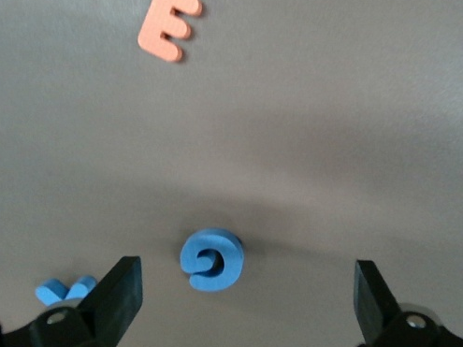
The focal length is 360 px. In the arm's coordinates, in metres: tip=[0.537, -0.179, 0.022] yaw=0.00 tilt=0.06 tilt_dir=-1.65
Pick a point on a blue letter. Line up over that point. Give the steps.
Blue letter: at (210, 257)
Spot straight below the gripper: (252, 248)
Error right in the image ≈ -0.022 m
Error up in the image ≈ -0.002 m
Image right, in the arm's axes = (cos(yaw), sin(yaw)) = (cos(0.00), sin(0.00)) = (1.000, 0.000)
Image up, in the arm's axes = (-sin(yaw), cos(yaw)) = (0.000, 1.000)
Move = error right · image right + error up · image up = -0.022 · (1.000, 0.000) + (-0.002) · (0.000, 1.000) = (-0.022, -0.002) m
Goal = tip + move = (0.537, -0.179) + (-0.022, -0.002) = (0.515, -0.181) m
Distance to move = √((-0.022)² + (-0.002)²) = 0.022 m
Already lined up (within 0.02 m)? 0.022 ≥ 0.02, so no
